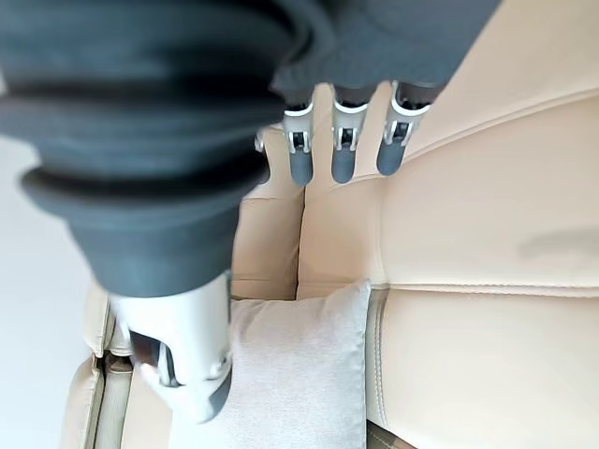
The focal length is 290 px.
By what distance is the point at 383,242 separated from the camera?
18.28 inches

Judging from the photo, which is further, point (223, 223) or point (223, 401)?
point (223, 401)

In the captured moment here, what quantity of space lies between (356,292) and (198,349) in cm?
40.2

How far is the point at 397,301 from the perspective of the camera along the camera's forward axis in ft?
1.398

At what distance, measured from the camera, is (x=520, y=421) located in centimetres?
28.3

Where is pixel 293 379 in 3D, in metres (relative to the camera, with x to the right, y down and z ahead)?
(0.010, 0.205, 0.437)

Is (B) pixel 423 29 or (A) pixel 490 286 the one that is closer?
(B) pixel 423 29

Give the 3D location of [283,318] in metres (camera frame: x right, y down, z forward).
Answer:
(-0.006, 0.127, 0.480)

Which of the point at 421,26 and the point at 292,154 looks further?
the point at 292,154

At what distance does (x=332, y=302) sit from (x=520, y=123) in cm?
32.9

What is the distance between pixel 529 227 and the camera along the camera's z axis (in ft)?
0.996

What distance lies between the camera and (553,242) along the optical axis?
28.6 centimetres

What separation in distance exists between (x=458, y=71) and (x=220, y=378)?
47.8 centimetres

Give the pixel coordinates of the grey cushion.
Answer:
(299,375)

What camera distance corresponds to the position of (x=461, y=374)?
336 millimetres

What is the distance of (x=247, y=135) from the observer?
0.204ft

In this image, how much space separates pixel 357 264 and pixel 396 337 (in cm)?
13.5

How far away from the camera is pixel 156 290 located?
2.89 inches
